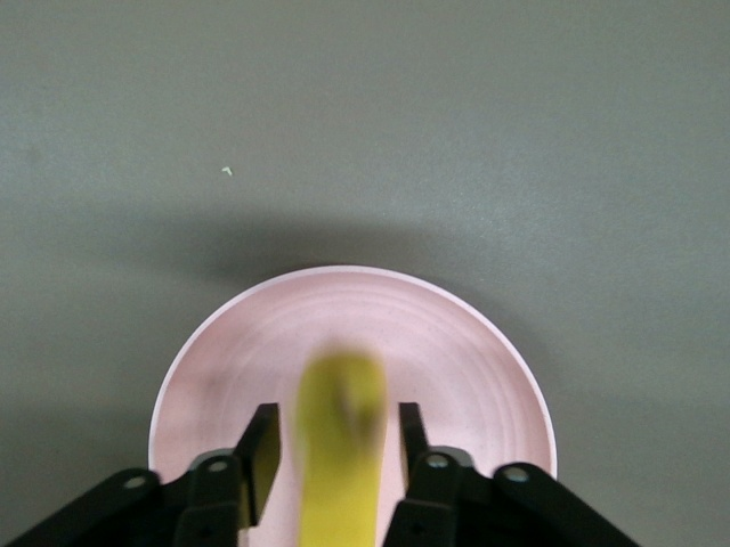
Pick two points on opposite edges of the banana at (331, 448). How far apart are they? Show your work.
True span ≈ 4.2 cm
Edges: (294, 448), (382, 448)
Span in the image = 382 - 294 = 88 px
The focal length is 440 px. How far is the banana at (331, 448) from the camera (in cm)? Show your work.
Distance from the camera = focal length * true span / span in the image = 440 * 4.2 / 88 = 21.0 cm
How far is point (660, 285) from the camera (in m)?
0.22
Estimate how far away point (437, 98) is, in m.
0.22
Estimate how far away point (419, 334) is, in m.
0.22
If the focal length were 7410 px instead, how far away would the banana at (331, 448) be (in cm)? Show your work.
Distance from the camera = focal length * true span / span in the image = 7410 * 4.2 / 88 = 353.7 cm
